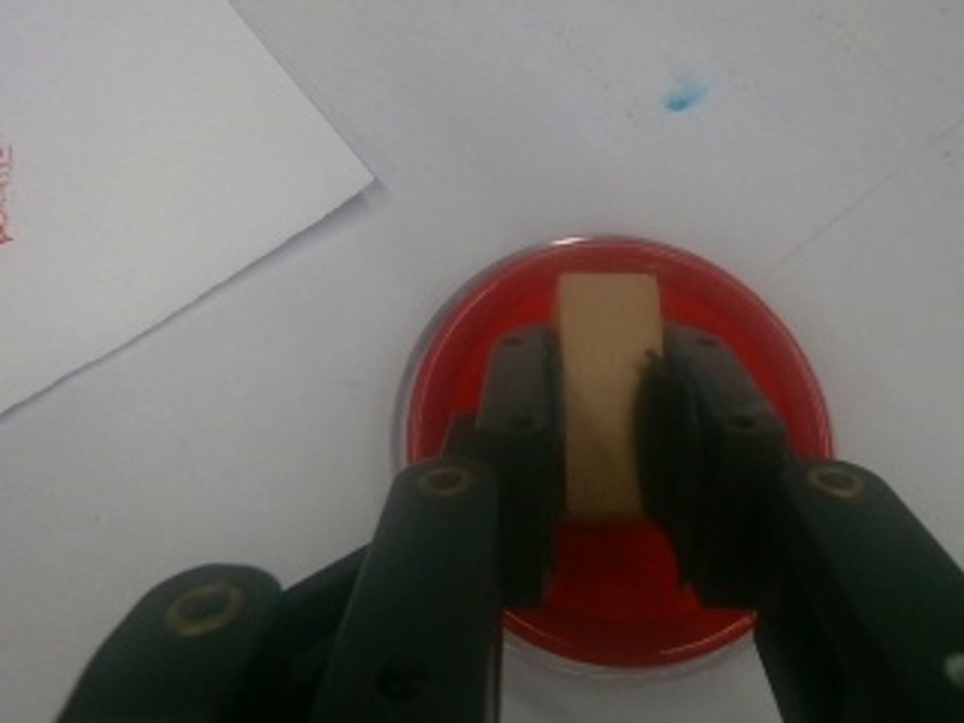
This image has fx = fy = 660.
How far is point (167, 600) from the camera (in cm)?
6.0
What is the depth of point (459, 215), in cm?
14.0
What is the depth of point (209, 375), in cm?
12.4
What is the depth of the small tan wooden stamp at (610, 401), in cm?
9.7
